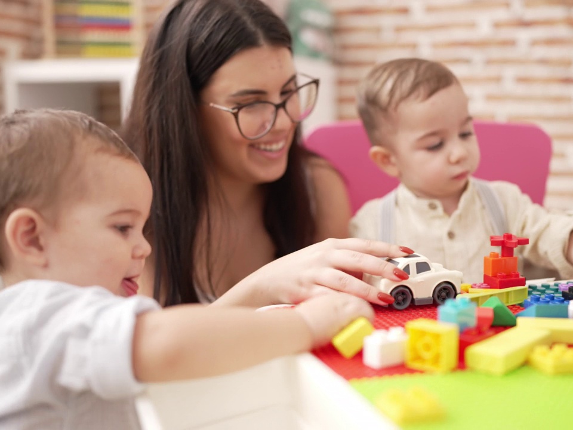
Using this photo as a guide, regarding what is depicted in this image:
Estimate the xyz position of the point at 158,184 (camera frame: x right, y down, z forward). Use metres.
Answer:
(-0.24, -0.06, 1.23)

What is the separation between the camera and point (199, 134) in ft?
4.08

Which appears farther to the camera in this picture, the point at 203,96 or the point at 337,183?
the point at 337,183

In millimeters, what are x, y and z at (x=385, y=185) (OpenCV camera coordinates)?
(248, -74, 1618)

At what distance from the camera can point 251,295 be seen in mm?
918

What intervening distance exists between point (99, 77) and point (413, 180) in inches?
67.6

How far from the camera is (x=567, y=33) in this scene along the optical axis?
253cm

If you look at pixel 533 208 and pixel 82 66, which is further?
pixel 82 66

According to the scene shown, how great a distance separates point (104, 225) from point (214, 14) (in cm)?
62

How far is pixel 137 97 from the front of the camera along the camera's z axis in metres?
1.28

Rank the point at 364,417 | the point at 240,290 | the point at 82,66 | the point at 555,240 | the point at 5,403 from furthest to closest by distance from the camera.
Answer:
the point at 82,66 > the point at 555,240 > the point at 240,290 > the point at 5,403 > the point at 364,417

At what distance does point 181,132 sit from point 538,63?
189 cm

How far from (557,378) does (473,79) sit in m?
2.36

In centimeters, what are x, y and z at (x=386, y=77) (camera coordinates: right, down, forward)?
(21, -29, 136)

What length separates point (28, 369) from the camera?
0.65 meters

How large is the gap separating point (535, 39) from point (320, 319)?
2329 millimetres

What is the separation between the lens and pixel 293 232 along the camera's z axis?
145 centimetres

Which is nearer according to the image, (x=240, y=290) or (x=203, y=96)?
(x=240, y=290)

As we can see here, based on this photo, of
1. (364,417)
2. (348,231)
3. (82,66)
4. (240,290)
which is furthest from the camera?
(82,66)

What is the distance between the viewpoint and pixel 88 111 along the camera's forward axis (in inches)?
122

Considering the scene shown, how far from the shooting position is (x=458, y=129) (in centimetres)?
128

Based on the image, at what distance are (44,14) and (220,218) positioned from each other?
1.95m

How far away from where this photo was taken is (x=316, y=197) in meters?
1.51
